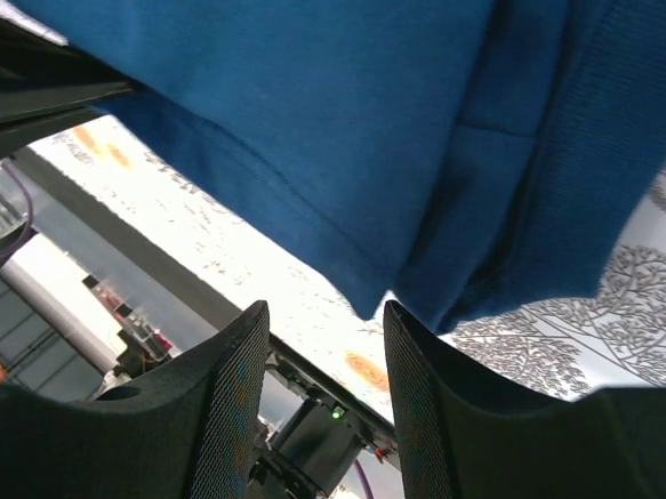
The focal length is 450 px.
Operator: depth of the spot at pixel 176,295
A rough figure will do. Reply in plain English.
Robot: Approximately 50cm.
Operator: The spot at pixel 19,222 is it farther from camera than the spot at pixel 39,53?
Robot: yes
Operator: What's the camera's distance to the spot at pixel 0,196? A rough figure will do. Reply in plain English.
Robot: I'd say 88cm.
Operator: Need depth of the spot at pixel 205,246 from the camera. A rough figure will do. Reply in plain English.
Robot: Estimated at 32cm.
Operator: Would the spot at pixel 662,243 be more than 20cm from the camera in this shot?
Robot: no
Operator: What depth would a depth sensor at the camera report for the spot at pixel 267,32? A rough figure will do. Reply in plain English.
Robot: That's 12cm.
Operator: Length of the straight line joining the spot at pixel 662,243 and the spot at pixel 267,32? A rough figure will do. Reply in plain English.
Robot: Just about 11cm.
